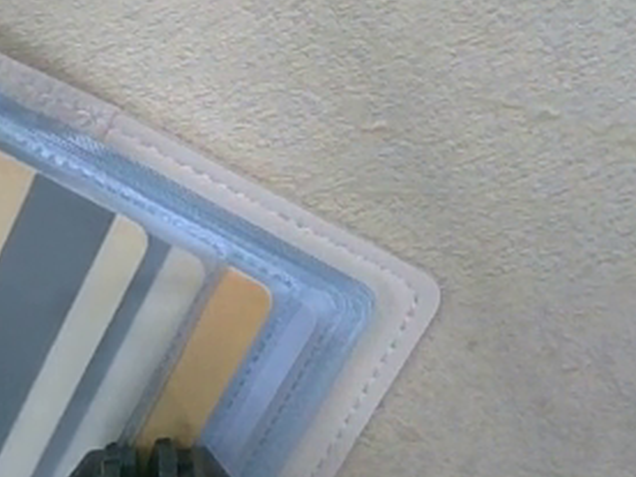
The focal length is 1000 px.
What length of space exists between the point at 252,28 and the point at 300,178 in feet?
0.079

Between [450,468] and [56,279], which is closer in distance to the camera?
[56,279]

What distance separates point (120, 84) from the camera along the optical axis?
0.153 meters

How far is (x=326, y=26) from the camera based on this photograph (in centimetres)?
15.2

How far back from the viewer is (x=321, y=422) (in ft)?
0.548

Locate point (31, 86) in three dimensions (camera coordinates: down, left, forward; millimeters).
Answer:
(-24, 45, 153)

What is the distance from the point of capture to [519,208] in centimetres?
15.9

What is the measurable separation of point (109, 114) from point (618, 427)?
0.312 ft

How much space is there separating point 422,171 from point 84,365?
5.9 cm

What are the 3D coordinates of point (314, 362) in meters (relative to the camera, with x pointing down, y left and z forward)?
(0.020, 0.001, 0.164)

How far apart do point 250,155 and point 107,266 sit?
0.029 metres

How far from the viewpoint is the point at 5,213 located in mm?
141

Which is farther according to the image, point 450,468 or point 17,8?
point 450,468

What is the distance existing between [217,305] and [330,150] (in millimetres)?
29

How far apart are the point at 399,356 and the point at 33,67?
0.074 m

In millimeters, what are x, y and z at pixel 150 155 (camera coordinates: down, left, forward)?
(-13, 27, 156)

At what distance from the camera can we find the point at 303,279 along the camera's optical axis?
6.34 inches

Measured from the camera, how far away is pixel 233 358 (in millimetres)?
156

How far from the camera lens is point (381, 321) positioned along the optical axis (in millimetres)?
163

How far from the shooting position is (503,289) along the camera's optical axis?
0.532ft
